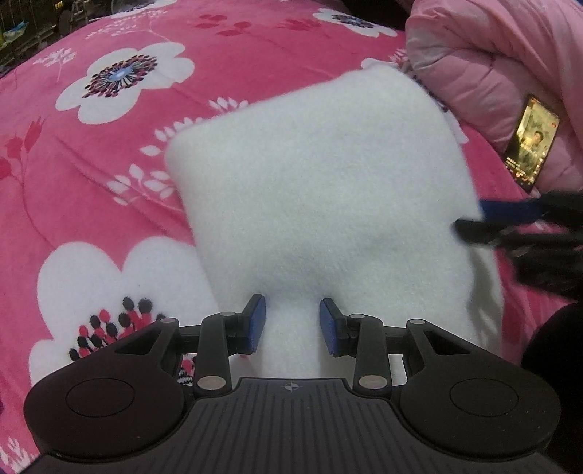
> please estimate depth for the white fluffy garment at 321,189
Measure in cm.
Approx. 16.6 cm
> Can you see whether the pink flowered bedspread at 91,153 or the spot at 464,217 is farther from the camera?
The pink flowered bedspread at 91,153
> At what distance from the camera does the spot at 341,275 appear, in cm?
Approx. 16.1 cm
